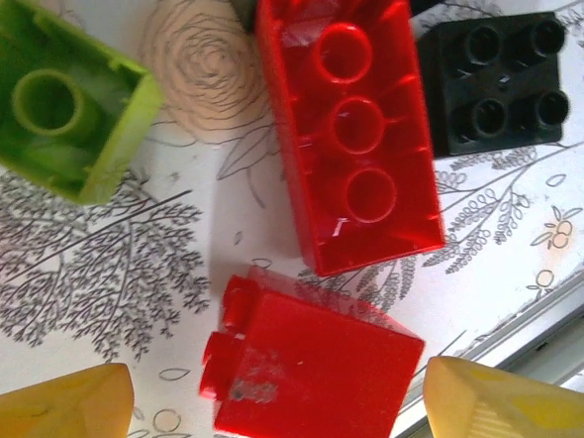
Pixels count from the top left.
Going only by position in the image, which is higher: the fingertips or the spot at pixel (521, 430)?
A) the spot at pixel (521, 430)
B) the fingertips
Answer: B
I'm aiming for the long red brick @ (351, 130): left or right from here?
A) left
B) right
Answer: B
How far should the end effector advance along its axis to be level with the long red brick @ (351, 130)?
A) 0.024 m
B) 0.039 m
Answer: A
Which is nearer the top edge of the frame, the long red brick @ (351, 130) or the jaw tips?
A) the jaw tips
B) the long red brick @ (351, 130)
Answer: B
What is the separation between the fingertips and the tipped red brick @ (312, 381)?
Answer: 0.014 m
